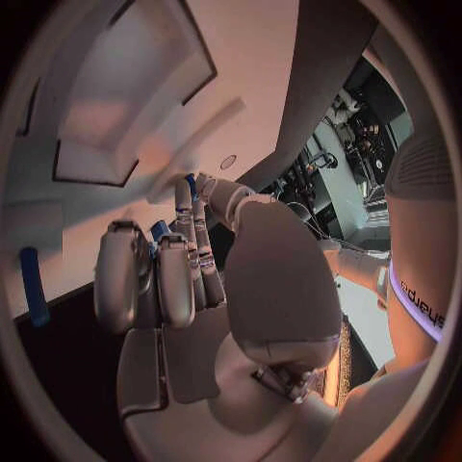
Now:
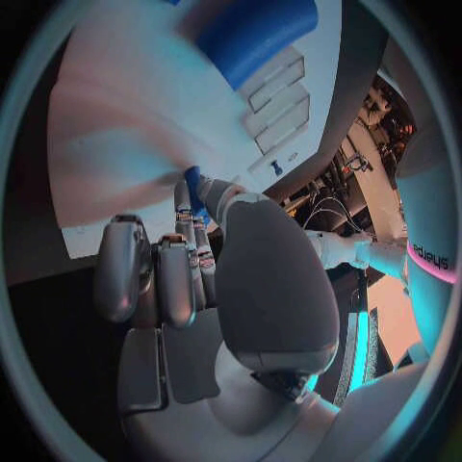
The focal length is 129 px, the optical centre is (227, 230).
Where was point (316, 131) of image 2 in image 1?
[268, 118]
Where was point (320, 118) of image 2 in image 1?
[273, 93]
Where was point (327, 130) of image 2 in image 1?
[289, 119]
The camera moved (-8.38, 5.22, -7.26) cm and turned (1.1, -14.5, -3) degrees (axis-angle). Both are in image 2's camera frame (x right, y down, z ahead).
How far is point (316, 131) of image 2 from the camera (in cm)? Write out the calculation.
Same point in image 1: (268, 118)
Lens distortion: too large to triangulate
Depth by eye ≈ 17.6 cm
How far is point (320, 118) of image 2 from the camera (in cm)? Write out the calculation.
Same point in image 1: (273, 93)
Lens distortion: too large to triangulate
Depth by eye ≈ 14.7 cm
